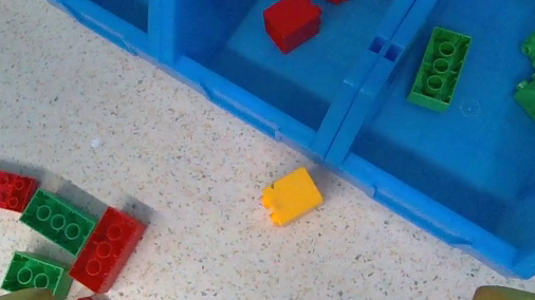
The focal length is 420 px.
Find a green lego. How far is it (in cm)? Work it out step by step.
Pixel: (30, 272)
Endpoints: (8, 269), (70, 285)
Size in the image = sqrt((70 - 8)^2 + (285 - 269)^2) = 64 px
Real size: about 5.3 cm
Depth = focal length * real size / size in the image = 420 * 5.3 / 64 = 34.8 cm
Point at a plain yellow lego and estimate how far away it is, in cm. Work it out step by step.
Pixel: (293, 195)
Endpoints: (270, 209), (314, 183)
Size in the image = sqrt((314 - 270)^2 + (209 - 183)^2) = 51 px
Real size: about 3.9 cm
Depth = focal length * real size / size in the image = 420 * 3.9 / 51 = 32.1 cm
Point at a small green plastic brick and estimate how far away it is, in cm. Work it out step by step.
Pixel: (446, 53)
Endpoints: (426, 107), (455, 31)
Size in the image = sqrt((455 - 426)^2 + (107 - 31)^2) = 81 px
Real size: about 6.7 cm
Depth = focal length * real size / size in the image = 420 * 6.7 / 81 = 34.7 cm
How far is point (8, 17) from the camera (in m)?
0.429
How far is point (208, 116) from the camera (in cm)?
37.6
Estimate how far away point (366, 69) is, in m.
0.251
